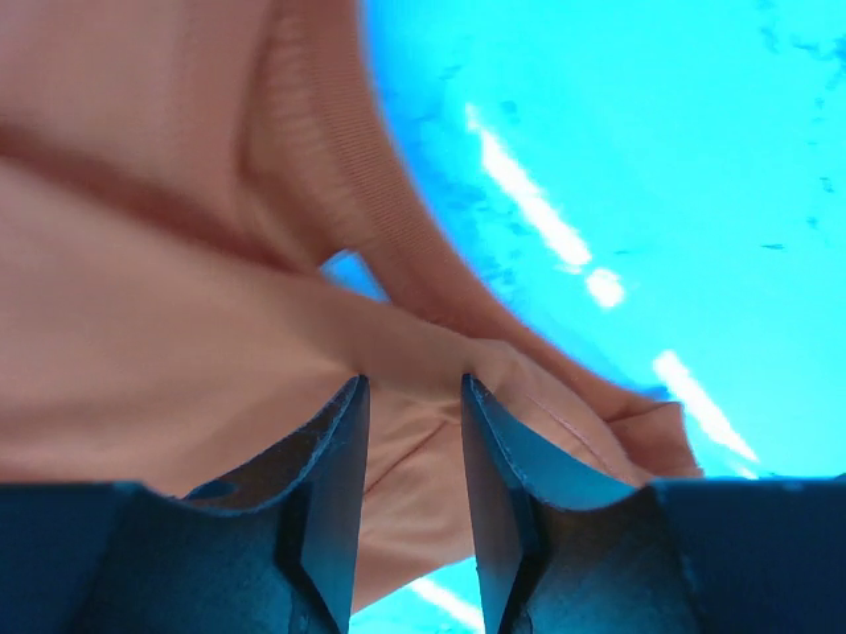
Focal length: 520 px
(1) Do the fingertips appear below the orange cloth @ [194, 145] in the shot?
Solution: Yes.
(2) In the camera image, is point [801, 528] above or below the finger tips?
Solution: Point [801, 528] appears below the finger tips in the camera image.
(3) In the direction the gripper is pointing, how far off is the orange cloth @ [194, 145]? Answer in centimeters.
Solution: 4.2 centimeters along the approach axis.
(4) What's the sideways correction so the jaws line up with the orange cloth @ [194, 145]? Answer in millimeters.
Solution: Just about 57 millimeters left.
